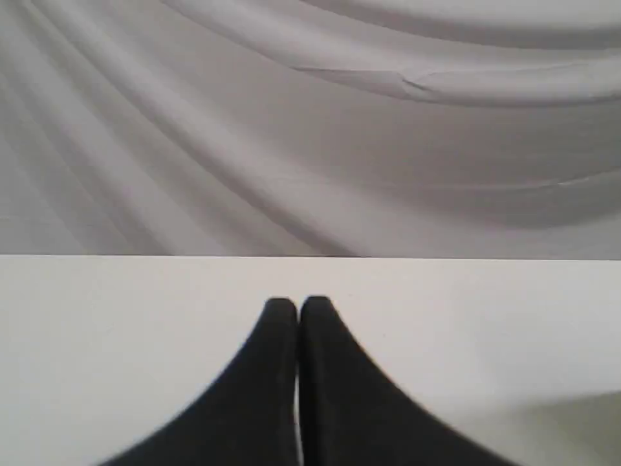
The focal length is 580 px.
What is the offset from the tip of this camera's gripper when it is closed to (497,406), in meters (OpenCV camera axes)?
(0.148, 0.113, 0.350)

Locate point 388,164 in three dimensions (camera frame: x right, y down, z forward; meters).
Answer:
(0.156, -0.137, 1.168)

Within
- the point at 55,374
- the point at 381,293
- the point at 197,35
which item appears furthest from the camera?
the point at 197,35

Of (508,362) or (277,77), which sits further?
(277,77)

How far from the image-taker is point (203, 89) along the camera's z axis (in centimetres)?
107.0

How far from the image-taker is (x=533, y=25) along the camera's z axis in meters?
1.06

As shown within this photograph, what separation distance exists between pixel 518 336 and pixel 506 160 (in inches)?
27.42

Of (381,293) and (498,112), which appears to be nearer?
(381,293)

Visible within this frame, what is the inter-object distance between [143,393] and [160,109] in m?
0.70

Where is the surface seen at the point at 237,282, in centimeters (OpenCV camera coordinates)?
(-8.4, 5.7, 67.0)

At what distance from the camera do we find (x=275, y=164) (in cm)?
114.3

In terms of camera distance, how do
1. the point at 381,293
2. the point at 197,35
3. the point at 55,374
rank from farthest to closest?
the point at 197,35 → the point at 381,293 → the point at 55,374

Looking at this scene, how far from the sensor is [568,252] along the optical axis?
1.32m

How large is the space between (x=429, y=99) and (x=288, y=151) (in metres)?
0.29

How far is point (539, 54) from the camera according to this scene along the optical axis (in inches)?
42.89

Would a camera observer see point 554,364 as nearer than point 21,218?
Yes

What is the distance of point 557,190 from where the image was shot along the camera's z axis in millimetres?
1235

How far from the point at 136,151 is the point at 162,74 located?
0.524 feet

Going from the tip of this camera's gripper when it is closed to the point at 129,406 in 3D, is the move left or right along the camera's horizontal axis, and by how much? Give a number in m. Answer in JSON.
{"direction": "left", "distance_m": 0.143}

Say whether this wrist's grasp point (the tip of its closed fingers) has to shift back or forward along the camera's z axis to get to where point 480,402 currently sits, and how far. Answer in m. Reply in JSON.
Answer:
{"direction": "forward", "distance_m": 0.356}

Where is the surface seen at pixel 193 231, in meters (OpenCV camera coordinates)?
(-0.239, -0.003, 1.185)

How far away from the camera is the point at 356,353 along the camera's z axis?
9.4cm

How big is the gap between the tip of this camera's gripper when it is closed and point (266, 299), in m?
0.51

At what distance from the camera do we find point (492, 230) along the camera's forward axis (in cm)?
127.0

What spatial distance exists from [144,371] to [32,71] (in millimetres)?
759

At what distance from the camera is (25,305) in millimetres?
624

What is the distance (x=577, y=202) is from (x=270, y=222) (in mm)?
648
